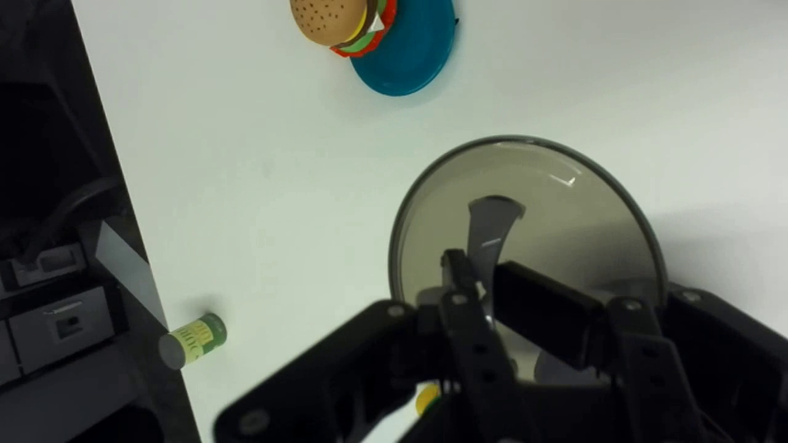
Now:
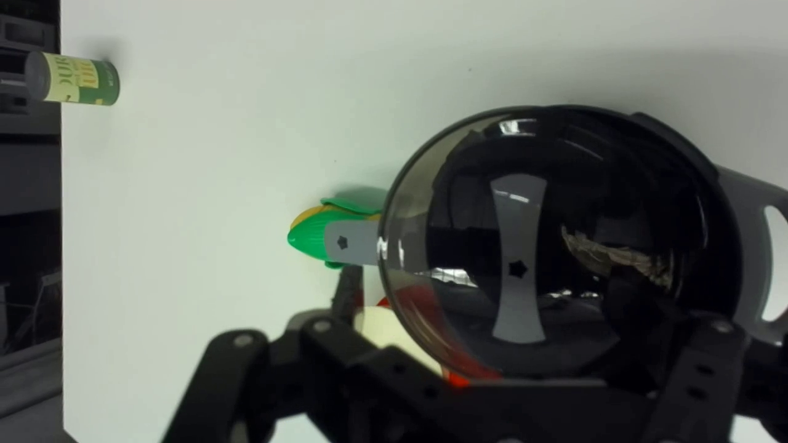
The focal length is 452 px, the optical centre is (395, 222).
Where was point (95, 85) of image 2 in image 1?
[211, 337]
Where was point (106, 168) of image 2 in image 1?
[231, 393]
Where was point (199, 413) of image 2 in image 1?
on the gripper
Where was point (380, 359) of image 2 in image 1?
on the gripper
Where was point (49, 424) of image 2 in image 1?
out of view
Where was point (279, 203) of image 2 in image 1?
hidden
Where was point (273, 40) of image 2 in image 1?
[348, 271]
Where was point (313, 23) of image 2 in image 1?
[376, 254]
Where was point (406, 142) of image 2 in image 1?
hidden
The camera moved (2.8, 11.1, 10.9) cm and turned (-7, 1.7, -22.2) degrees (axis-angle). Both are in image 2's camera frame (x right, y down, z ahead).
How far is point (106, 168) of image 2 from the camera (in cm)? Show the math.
Same point in image 1: (231, 393)
Lens distortion: small
Corrected for the turn = (231, 393) rotated by (7, -1.7, 22.2) degrees = (179, 261)
Disparity in y = 261 - 168 = 93 px
Pixels from centre = 261 - 222 = 39 px
Depth = (focal length * move down - pixels from centre * move ahead) / disparity = (452 * 11.1 - 39 * 10.9) / 93 = (5017.2 - 425.1) / 93 = 4592.1 / 93 = 49.4 cm
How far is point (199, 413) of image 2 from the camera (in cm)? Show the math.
Same point in image 1: it moves with the camera, so can't triangulate
Depth by eye ≈ 8.7 cm
